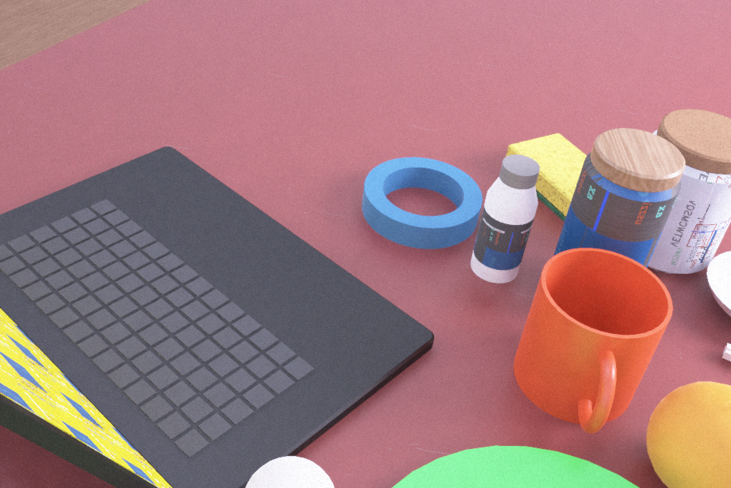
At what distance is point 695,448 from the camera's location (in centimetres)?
49.6

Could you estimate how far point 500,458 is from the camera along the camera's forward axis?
53.2cm

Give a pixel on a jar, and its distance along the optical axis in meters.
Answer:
(624, 194), 0.583 meters

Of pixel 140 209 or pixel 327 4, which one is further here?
pixel 327 4

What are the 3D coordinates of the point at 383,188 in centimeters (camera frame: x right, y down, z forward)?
(1.7, -5.2, 75.4)

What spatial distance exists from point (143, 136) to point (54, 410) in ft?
1.54

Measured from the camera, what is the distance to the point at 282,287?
0.64m

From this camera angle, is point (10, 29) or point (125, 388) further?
point (10, 29)

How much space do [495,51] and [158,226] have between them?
0.55 metres

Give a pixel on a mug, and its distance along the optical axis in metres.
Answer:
(582, 352), 0.537 metres

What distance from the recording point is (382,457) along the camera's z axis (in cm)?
54.1

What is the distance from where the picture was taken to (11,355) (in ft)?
1.39

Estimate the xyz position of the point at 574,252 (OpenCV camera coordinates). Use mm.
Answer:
(153, 6, 586)

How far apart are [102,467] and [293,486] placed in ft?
0.38

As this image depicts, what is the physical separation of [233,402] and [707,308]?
0.41m

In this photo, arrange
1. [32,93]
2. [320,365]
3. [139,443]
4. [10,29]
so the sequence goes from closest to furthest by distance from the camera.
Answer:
[139,443]
[320,365]
[32,93]
[10,29]

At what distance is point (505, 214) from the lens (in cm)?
64.2

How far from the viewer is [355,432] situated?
554mm

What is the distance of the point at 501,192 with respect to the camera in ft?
2.10
